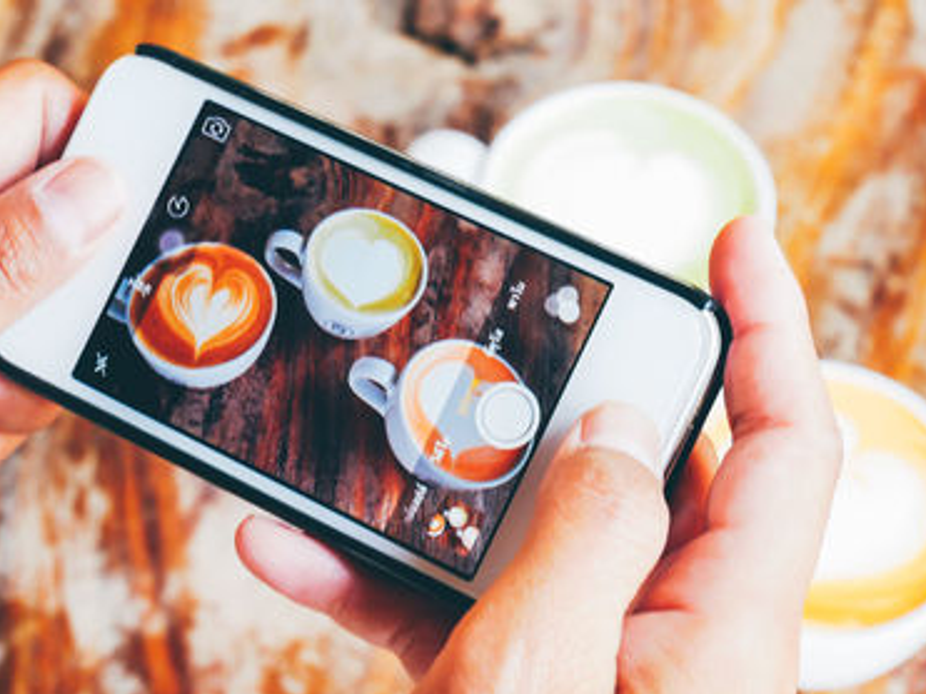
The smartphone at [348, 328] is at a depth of 22.4 centimeters.
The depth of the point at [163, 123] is 23.0 centimeters.
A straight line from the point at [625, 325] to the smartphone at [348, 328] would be 4.6 centimeters long.
